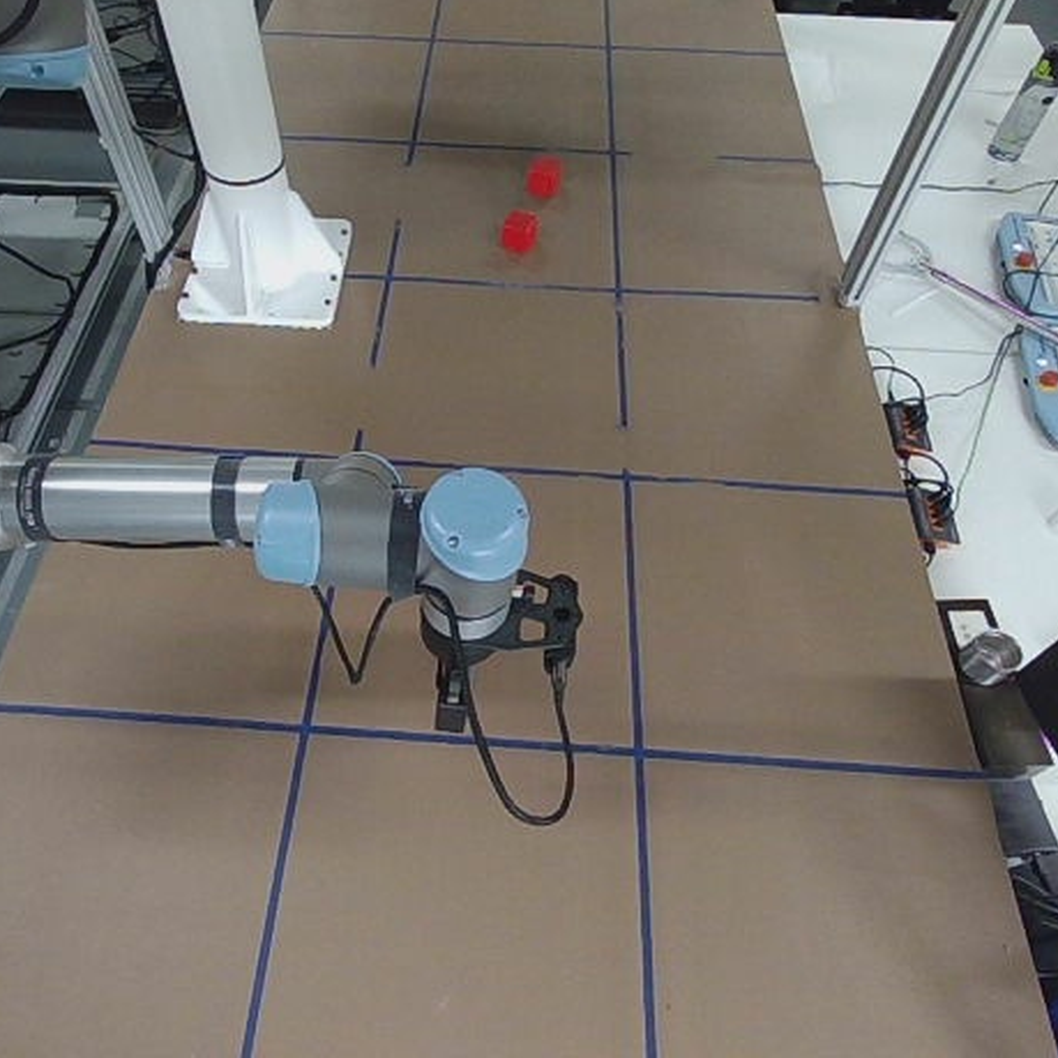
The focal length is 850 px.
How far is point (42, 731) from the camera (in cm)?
102.4
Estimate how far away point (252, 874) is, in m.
0.933
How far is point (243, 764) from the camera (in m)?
1.002
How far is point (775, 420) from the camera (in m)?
1.307
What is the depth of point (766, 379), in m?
1.350
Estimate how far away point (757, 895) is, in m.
0.921
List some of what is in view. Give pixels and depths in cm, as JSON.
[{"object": "steel cup", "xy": [990, 658], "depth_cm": 108.9}, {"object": "orange black connector box one", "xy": [907, 418], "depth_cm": 138.5}, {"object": "orange black connector box two", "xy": [930, 499], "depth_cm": 129.8}, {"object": "clear water bottle", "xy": [1029, 109], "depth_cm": 178.2}]
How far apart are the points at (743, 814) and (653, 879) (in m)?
0.129
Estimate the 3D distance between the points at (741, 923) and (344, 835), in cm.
43.8
